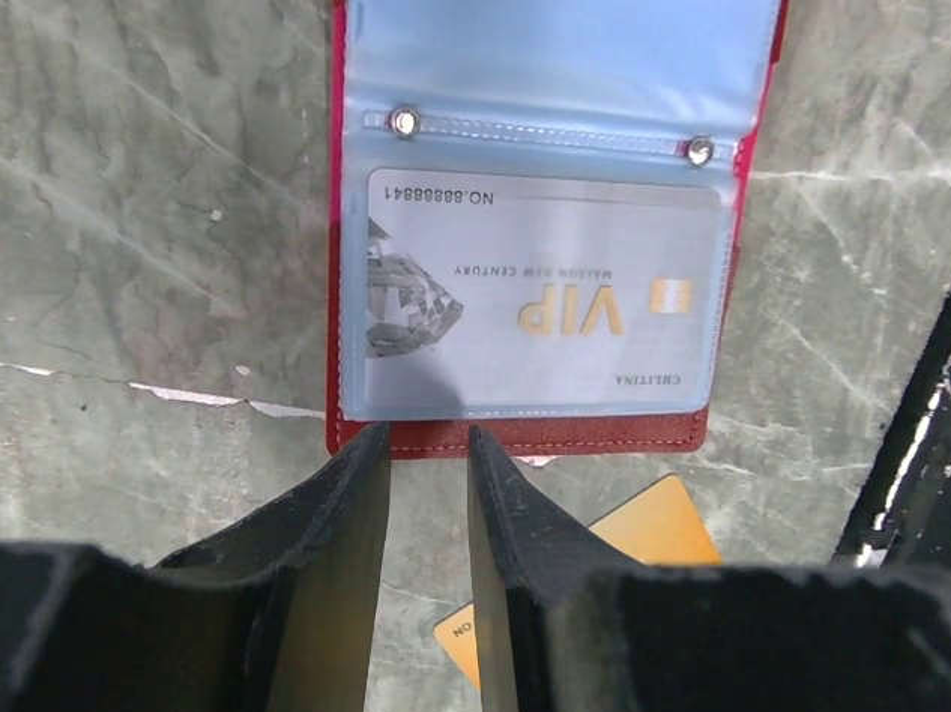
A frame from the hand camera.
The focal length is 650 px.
the thin credit card at pixel [547, 281] grip opening	57 mm.
farther from lens, the orange-gold VIP card at pixel [654, 529] or the thin credit card at pixel [547, 281]	The orange-gold VIP card.
the thin credit card at pixel [547, 281] end-to-end length	90 mm.
distance from camera to the red card holder at pixel [618, 434]	173 mm.
